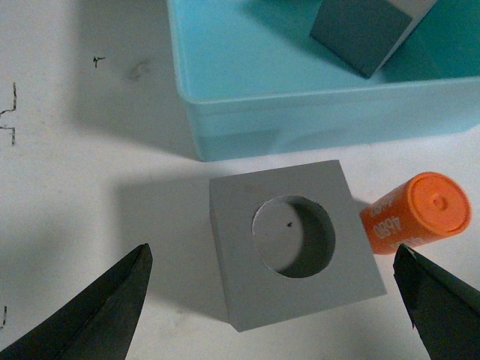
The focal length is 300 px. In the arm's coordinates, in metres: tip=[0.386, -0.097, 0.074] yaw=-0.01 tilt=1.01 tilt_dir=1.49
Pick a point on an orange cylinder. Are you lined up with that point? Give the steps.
Orange cylinder: at (427, 210)
Where the gripper would land, going straight down: (238, 282)
Error right in the picture ≈ 0.124 m
Error up in the picture ≈ 0.048 m
Picture right, in the arm's axes = (cos(yaw), sin(yaw)) = (cos(-0.01), sin(-0.01)) = (1.000, -0.010)
Picture up, in the arm's axes = (-sin(yaw), cos(yaw)) = (0.010, 1.000)
Move = error right * picture right + error up * picture up = 0.124 * (1.000, -0.010) + 0.048 * (0.010, 1.000) = (0.124, 0.047) m
New position = tip + move = (0.386, -0.097) + (0.124, 0.047) = (0.510, -0.050) m
Distance to move = sqrt(0.124^2 + 0.047^2) = 0.133 m
Lined up (within 0.02 m)? 0.133 >= 0.02, so no
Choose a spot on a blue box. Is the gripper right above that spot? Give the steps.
Blue box: at (249, 65)
Where the gripper would land, going straight down: (238, 282)
Error right in the picture ≈ 0.017 m
Error up in the picture ≈ 0.241 m
Picture right, in the arm's axes = (cos(yaw), sin(yaw)) = (cos(-0.01), sin(-0.01)) = (1.000, -0.010)
Picture up, in the arm's axes = (-sin(yaw), cos(yaw)) = (0.010, 1.000)
Move = error right * picture right + error up * picture up = 0.017 * (1.000, -0.010) + 0.241 * (0.010, 1.000) = (0.019, 0.241) m
New position = tip + move = (0.386, -0.097) + (0.019, 0.241) = (0.405, 0.144) m
Distance to move = sqrt(0.019^2 + 0.241^2) = 0.242 m
Lined up (within 0.02 m)? 0.242 >= 0.02, so no
